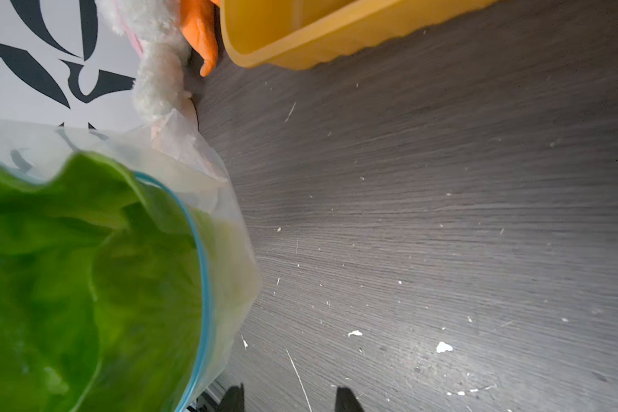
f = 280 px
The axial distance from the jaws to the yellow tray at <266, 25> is 23.9 centimetres.
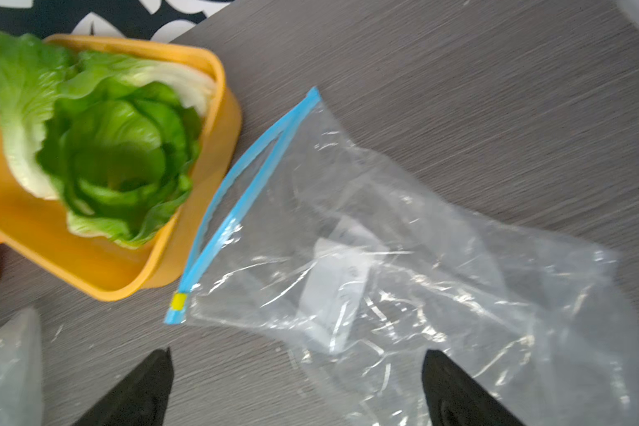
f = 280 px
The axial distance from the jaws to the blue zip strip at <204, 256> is 13.4 centimetres.
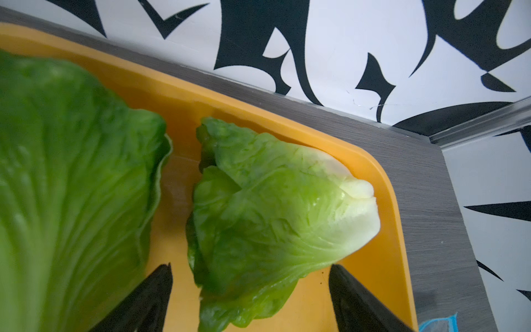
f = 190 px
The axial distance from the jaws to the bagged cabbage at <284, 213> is 2.0 centimetres.
